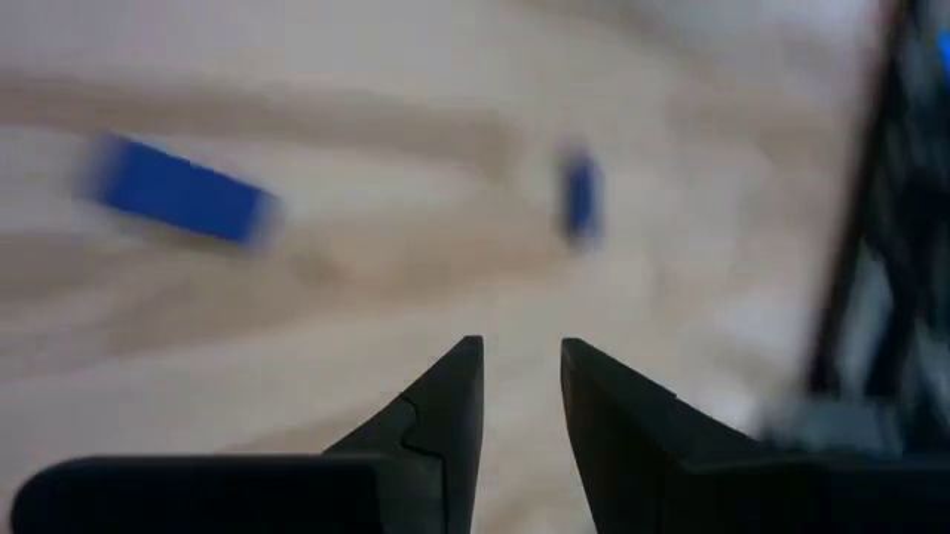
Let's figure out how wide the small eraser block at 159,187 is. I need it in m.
About 0.020 metres

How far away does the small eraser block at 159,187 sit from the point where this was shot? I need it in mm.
About 145 millimetres

